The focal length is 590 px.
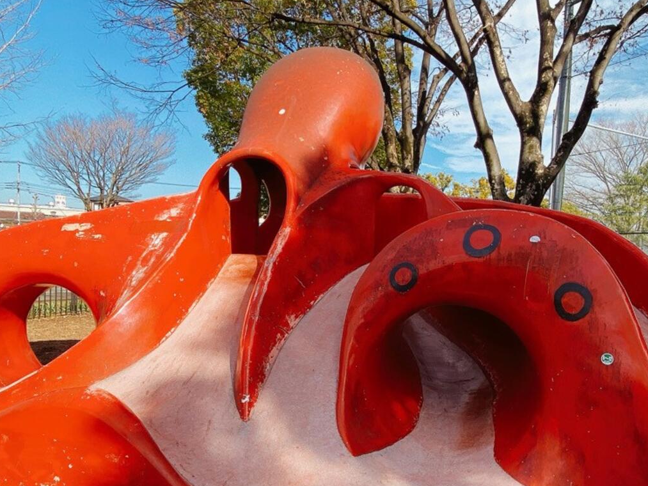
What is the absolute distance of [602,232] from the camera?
139 inches

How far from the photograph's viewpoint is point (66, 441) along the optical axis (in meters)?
3.19

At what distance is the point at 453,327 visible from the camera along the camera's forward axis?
172 inches

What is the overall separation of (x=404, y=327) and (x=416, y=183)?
1.20 metres

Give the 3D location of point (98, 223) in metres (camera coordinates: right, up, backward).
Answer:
(-1.79, 0.14, -4.92)

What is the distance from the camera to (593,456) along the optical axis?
2799mm

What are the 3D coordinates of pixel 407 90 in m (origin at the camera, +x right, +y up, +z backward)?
(1.86, 3.31, -13.27)

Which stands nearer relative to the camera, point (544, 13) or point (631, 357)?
point (631, 357)

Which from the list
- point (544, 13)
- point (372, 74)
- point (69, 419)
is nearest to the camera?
point (69, 419)

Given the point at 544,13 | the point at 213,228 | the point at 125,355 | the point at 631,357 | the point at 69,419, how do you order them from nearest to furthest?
1. the point at 631,357
2. the point at 69,419
3. the point at 125,355
4. the point at 213,228
5. the point at 544,13

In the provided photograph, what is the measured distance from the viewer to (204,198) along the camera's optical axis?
4.67 metres

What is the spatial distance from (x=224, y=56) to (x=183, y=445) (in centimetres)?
1168

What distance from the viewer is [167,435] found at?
130 inches

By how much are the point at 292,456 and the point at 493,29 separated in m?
7.51

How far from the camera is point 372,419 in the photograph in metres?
3.37

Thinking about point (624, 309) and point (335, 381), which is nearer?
point (624, 309)

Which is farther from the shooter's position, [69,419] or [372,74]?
[372,74]

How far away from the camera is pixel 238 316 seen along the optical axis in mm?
4215

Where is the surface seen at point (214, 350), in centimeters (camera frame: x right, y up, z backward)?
(-72, -72, -393)

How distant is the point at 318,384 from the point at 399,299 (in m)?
0.81

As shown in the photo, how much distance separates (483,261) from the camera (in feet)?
9.88

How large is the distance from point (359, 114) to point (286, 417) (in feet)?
9.62

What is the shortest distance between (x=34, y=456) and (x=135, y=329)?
105 centimetres
